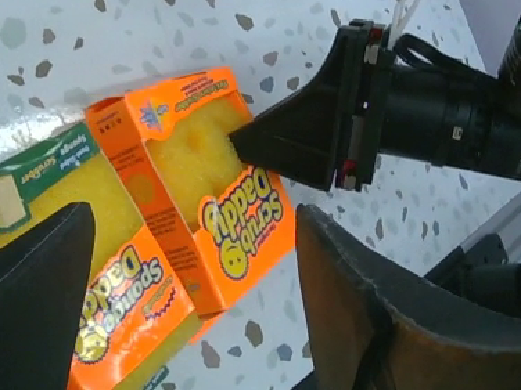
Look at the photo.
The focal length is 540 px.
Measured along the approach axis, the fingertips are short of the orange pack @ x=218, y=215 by 0.094 metres.
